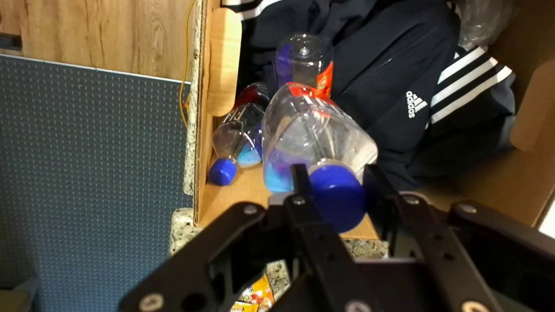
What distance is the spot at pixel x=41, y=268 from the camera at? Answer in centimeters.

about 173.2cm

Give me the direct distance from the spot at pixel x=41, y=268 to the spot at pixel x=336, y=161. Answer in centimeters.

about 207.5cm

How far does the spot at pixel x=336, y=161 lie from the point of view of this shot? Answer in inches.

about 7.4in

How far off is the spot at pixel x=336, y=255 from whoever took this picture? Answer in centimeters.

about 9.0cm

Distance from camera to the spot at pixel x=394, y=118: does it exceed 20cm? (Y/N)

Y

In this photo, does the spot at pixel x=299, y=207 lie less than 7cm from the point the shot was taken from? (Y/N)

N

